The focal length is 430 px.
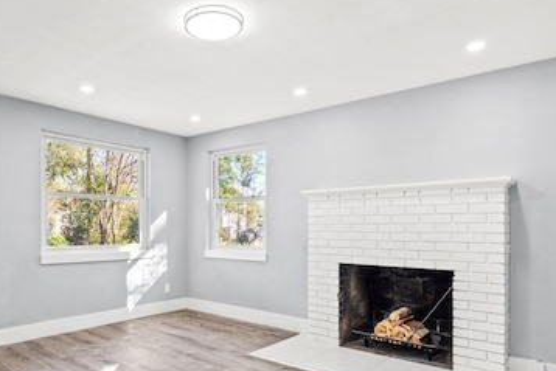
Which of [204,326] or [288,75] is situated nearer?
[288,75]

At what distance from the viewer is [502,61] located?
11.9ft

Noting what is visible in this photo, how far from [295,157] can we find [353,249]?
4.07 ft

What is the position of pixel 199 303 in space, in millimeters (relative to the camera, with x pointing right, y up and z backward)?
(-1057, -1567, -5541)

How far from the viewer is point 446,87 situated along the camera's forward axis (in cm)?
404

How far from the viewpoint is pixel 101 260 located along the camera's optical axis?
465cm

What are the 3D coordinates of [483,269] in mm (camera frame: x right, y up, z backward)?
(1545, -664, -3586)

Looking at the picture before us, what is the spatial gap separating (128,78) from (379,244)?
2.65 meters

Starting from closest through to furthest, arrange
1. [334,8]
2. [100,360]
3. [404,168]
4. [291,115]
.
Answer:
1. [334,8]
2. [100,360]
3. [404,168]
4. [291,115]

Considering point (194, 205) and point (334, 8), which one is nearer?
point (334, 8)

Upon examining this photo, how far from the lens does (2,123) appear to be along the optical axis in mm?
3883

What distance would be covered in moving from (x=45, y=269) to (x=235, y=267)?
2174 millimetres

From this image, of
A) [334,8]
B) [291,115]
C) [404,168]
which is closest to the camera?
[334,8]

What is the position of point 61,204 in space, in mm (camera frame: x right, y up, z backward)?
(-2371, -202, -4431)

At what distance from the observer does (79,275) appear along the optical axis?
174 inches

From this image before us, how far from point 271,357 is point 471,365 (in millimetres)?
1556

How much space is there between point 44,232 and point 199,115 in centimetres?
209

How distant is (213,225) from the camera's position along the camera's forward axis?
18.3 ft

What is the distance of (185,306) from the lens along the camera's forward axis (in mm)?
5644

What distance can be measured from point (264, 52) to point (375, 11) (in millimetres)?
824

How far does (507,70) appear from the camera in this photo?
380cm

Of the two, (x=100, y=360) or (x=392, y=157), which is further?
(x=392, y=157)

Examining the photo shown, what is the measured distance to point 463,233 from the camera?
369 centimetres
